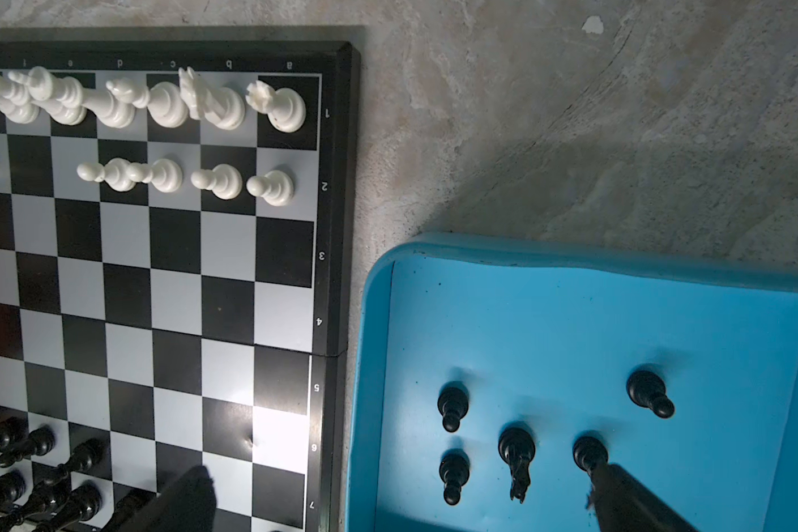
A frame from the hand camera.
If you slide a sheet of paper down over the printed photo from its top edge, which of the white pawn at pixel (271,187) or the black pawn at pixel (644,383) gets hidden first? the white pawn
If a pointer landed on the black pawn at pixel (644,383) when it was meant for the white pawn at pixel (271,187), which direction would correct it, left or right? left
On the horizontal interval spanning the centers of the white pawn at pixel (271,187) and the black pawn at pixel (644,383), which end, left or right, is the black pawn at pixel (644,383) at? right
